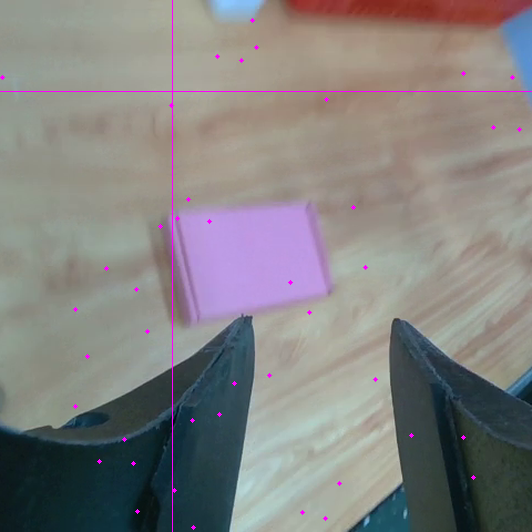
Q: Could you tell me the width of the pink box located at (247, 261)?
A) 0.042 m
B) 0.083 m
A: B
